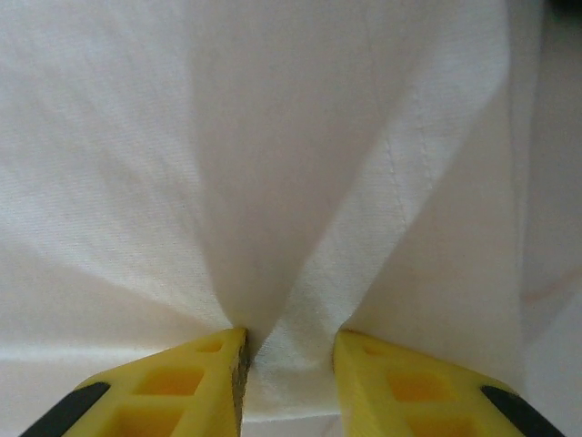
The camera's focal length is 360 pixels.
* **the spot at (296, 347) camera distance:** 0.090 m.
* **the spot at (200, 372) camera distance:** 0.071 m.
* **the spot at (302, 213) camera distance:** 0.076 m.
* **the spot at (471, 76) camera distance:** 0.062 m.
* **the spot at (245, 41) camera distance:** 0.063 m.
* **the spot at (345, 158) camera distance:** 0.071 m.
